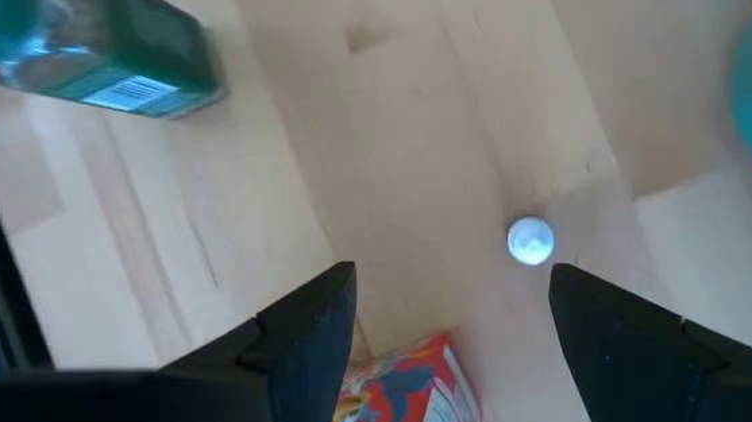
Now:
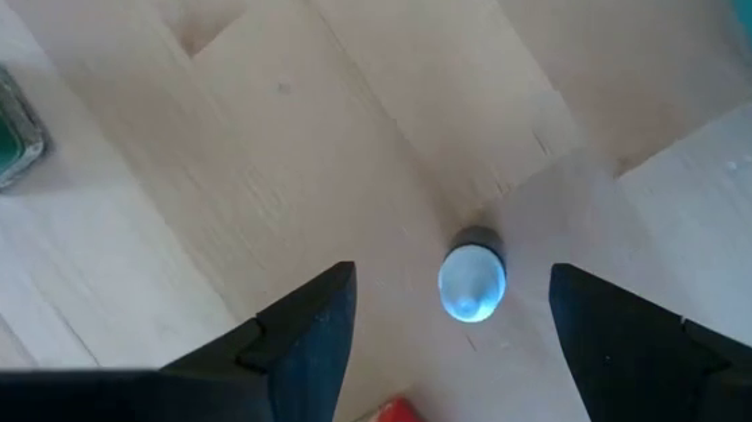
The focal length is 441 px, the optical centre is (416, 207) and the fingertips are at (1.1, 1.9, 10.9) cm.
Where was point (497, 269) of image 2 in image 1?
[550, 235]
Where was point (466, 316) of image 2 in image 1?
[526, 258]
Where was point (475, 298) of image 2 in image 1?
[535, 247]
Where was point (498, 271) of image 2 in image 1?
[551, 237]
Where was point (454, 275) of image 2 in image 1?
[520, 234]
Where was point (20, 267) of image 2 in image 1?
[171, 180]
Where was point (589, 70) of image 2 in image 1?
[630, 125]
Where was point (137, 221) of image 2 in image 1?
[275, 164]
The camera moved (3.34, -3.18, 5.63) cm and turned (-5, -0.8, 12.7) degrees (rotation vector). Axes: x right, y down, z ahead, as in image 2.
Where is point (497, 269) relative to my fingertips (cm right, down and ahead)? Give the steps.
Same point in image 1: (550, 235)
Lens distortion: small
Corrected for the turn = (550, 235) rotated by (5, 0.8, -12.7) degrees = (556, 166)
Parallax in y = 166 - 269 = -103 px
Pixels from centre = 166 - 207 = -41 px
Depth = (focal length * move down - pixels from centre * move ahead) / parallax = (441 * (-3.18) - (-41) * 5.63) / (-103) = (-1402.38 - (-230.83)) / (-103) = -1171.55 / (-103) = 11.4 cm
Right of the camera = (x - centre x) * depth / focal length = (497 - 416) * 11.4 / 441 = 2.1 cm
Down from the camera = (y - centre y) * depth / focal length = (269 - 207) * 11.4 / 441 = 1.6 cm
From the fingertips = (right, down, depth) - fingertips = (2.1, 1.6, 11.4) - (1.1, 1.9, 10.9) = (1.0, -0.3, 0.5) cm
Between the fingers? maybe
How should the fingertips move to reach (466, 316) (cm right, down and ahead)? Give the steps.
Same point in image 1: (526, 258)
Lens distortion: small
Corrected for the turn = (526, 258) rotated by (5, 0.8, -12.7) degrees = (536, 194)
Parallax in y = 194 - 316 = -122 px
Pixels from centre = 194 - 207 = -13 px
Depth = (focal length * move down - pixels from centre * move ahead) / parallax = (441 * (-3.18) - (-13) * 5.63) / (-122) = (-1402.38 - (-73.19)) / (-122) = -1329.19 / (-122) = 10.9 cm
Right of the camera = (x - centre x) * depth / focal length = (466 - 416) * 10.9 / 441 = 1.2 cm
Down from the camera = (y - centre y) * depth / focal length = (316 - 207) * 10.9 / 441 = 2.7 cm
From the fingertips = (right, down, depth) - fingertips = (1.2, 2.7, 10.9) - (1.1, 1.9, 10.9) = (0.1, 0.8, 0.0) cm
Between the fingers? yes
